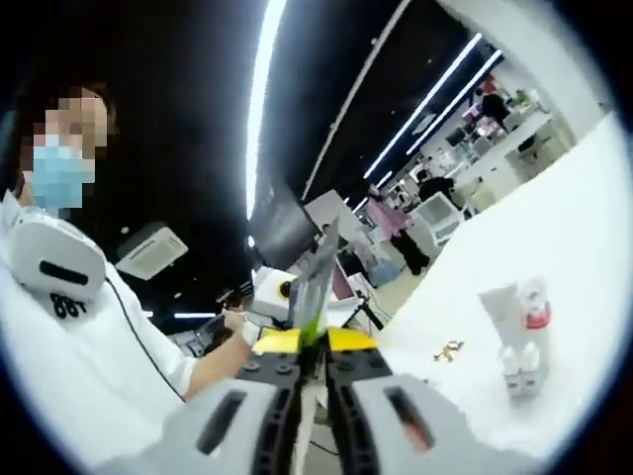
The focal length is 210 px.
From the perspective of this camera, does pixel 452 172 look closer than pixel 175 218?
No

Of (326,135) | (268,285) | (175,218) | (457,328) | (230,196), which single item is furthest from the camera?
(326,135)

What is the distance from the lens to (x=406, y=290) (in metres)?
2.69

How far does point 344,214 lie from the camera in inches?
195.10

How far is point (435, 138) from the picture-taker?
4.05m

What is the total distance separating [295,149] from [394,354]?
3.13m

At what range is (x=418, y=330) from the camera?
1.747ft

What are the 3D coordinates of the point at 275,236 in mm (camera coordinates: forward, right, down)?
(942, -180, -2)

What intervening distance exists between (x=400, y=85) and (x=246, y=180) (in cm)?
313.9

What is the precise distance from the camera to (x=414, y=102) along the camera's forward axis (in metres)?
3.43

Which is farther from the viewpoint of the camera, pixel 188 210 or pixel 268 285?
pixel 188 210

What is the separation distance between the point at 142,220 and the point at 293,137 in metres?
2.38

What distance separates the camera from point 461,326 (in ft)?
1.27

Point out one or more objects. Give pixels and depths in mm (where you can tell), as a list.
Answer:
- thin green-and-grey card (316, 287): 114 mm
- table (464, 298): 472 mm
- white shirt (80, 367)

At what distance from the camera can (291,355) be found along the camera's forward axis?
0.08 metres

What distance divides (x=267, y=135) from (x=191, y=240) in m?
2.10

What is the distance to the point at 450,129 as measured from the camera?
368.2 cm

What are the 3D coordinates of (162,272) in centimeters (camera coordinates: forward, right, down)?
(302.7, -280.0, 66.6)
